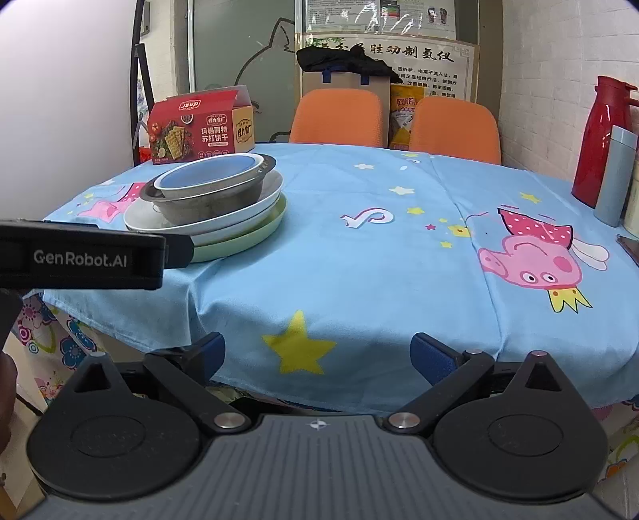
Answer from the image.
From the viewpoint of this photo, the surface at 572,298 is twenty centimetres away.
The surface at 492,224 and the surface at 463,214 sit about four centimetres from each other.
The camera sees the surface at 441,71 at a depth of one hundred twenty centimetres.
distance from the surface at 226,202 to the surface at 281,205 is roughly seven centimetres
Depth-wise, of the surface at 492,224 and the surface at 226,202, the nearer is the surface at 226,202.
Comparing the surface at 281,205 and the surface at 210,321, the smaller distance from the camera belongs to the surface at 210,321.
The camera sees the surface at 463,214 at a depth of thirty-five centimetres.
